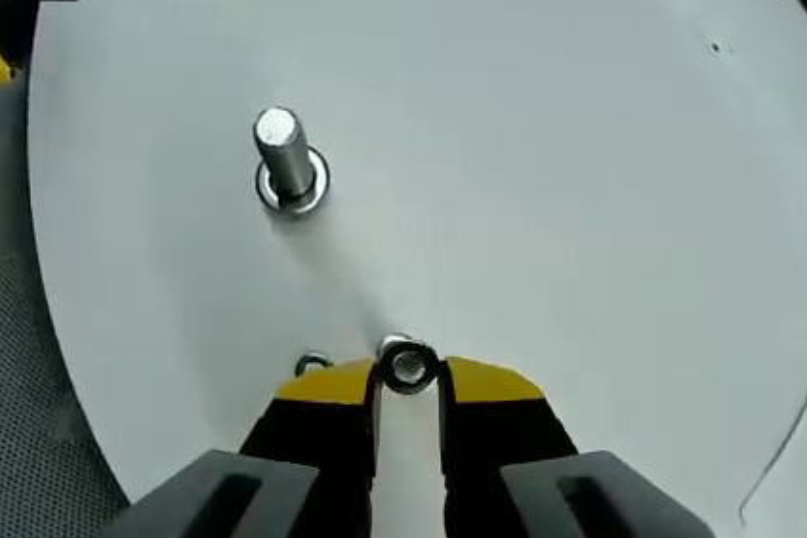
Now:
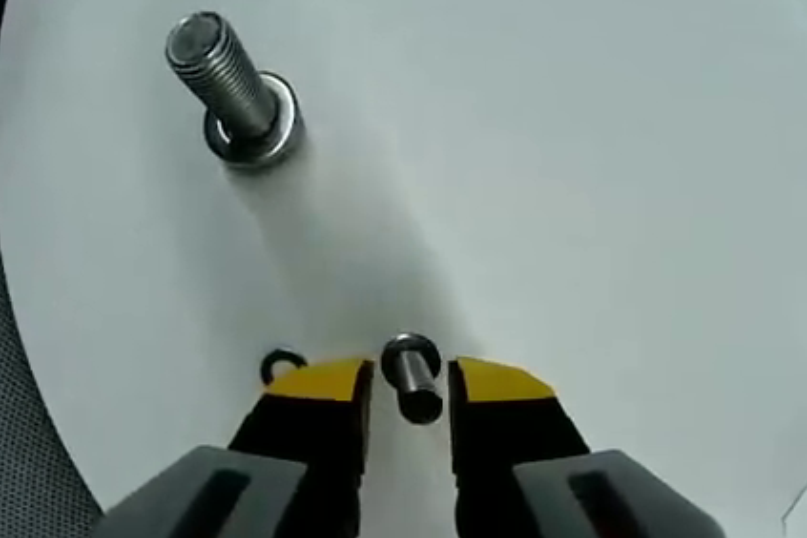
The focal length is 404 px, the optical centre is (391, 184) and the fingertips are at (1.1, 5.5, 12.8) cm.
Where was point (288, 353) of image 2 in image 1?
[316, 357]
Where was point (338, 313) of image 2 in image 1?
[358, 326]
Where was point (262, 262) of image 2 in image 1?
[297, 287]
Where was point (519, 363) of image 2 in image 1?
[510, 365]
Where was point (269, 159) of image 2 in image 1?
[304, 211]
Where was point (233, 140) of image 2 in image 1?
[278, 193]
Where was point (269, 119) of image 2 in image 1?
[308, 183]
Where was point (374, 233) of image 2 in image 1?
[386, 266]
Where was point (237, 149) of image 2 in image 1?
[281, 202]
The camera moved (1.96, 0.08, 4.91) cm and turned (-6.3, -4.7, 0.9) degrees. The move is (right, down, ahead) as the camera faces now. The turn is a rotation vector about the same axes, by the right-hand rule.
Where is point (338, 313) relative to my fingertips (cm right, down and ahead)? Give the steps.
Same point in image 1: (358, 326)
Lens distortion: small
Corrected for the turn = (358, 326) rotated by (6.3, 4.7, -0.9) degrees = (394, 278)
Shift in x = 394 - 338 = 56 px
Pixels from centre = 394 - 391 = 3 px
Depth = (focal length * move right - pixels from centre * move ahead) / shift = (404 * 1.96 - 3 * 4.91) / 56 = (791.84 - 14.73) / 56 = 777.11 / 56 = 13.9 cm
Right of the camera ≈ -1.9 cm
Down from the camera ≈ 4.7 cm
From the fingertips = (right, down, depth) - fingertips = (-1.9, 4.7, 13.9) - (1.1, 5.5, 12.8) = (-3.0, -0.8, 1.1) cm
Between the fingers? maybe
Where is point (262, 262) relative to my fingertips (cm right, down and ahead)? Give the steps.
Same point in image 1: (297, 287)
Lens distortion: small
Corrected for the turn = (297, 287) rotated by (6.3, 4.7, -0.9) degrees = (334, 241)
Shift in x = 334 - 262 = 72 px
Pixels from centre = 334 - 391 = -57 px
Depth = (focal length * move right - pixels from centre * move ahead) / shift = (404 * 1.96 - (-57) * 4.91) / 72 = (791.84 - (-279.87)) / 72 = 1071.71 / 72 = 14.9 cm
Right of the camera ≈ -5.0 cm
Down from the camera ≈ 3.0 cm
From the fingertips = (right, down, depth) - fingertips = (-5.0, 3.0, 14.9) - (1.1, 5.5, 12.8) = (-6.1, -2.5, 2.1) cm
Between the fingers? no
